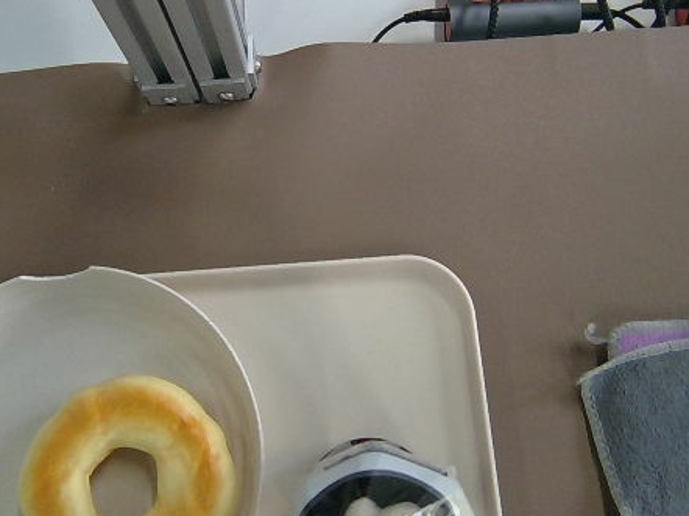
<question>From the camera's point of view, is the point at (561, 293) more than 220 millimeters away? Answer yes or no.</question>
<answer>Yes</answer>
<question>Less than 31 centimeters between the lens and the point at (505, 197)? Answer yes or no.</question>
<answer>No</answer>
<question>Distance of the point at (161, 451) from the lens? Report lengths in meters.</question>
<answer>Close to 0.347 meters.</answer>
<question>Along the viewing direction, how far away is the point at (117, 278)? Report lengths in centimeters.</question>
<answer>I'd estimate 37.1 centimeters.</answer>
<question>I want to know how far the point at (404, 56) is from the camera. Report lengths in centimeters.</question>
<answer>Roughly 42.8 centimeters.</answer>
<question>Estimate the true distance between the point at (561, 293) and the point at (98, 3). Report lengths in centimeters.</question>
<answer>About 27.7 centimeters, straight-line.</answer>
